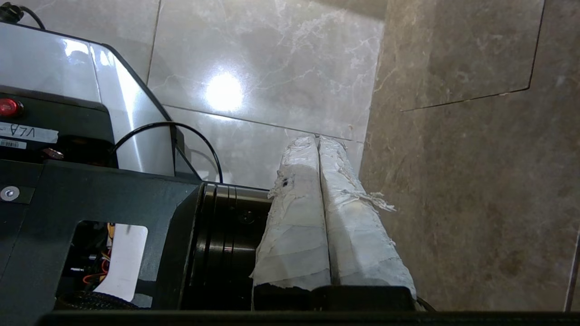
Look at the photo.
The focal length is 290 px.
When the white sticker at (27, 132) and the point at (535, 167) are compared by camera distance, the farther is the white sticker at (27, 132).
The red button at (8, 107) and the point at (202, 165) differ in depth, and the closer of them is the red button at (8, 107).
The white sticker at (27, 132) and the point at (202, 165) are 29.8 centimetres apart.
